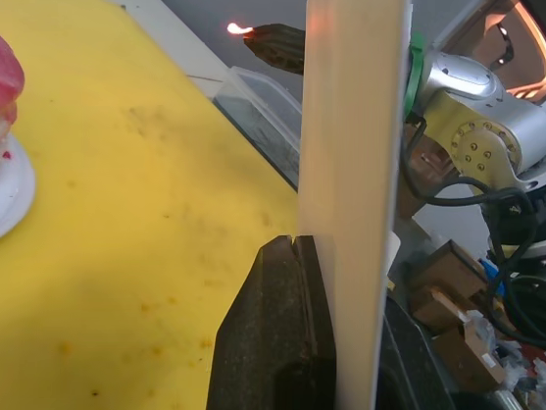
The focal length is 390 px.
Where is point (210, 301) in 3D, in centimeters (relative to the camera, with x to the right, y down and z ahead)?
(-3.9, 6.0, 23.5)

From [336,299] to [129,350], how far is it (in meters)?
0.153

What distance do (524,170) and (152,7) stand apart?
2.092 feet

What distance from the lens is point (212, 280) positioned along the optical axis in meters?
0.250

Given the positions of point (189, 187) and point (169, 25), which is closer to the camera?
point (189, 187)

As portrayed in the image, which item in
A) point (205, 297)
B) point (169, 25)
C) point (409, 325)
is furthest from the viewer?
point (169, 25)

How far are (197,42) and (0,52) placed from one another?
0.566 metres

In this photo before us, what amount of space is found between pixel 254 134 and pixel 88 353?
343 mm

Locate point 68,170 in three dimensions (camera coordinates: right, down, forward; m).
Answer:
(-0.126, -0.021, 0.236)

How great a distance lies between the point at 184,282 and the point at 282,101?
40.6cm

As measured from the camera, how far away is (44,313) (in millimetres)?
166

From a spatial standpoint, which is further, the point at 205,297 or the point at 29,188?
the point at 205,297

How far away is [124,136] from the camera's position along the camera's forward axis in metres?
0.301

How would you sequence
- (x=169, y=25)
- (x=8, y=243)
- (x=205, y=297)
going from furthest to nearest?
1. (x=169, y=25)
2. (x=205, y=297)
3. (x=8, y=243)

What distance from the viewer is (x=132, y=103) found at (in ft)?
1.137

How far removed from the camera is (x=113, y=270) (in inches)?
8.09

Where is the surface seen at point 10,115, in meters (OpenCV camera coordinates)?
(-0.115, -0.039, 0.168)

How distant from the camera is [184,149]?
1.135ft

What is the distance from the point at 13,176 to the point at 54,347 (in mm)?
90

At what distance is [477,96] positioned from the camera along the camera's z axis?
28.8 cm

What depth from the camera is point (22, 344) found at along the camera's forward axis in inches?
5.90

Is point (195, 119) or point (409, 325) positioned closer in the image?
point (409, 325)

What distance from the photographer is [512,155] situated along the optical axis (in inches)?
11.20
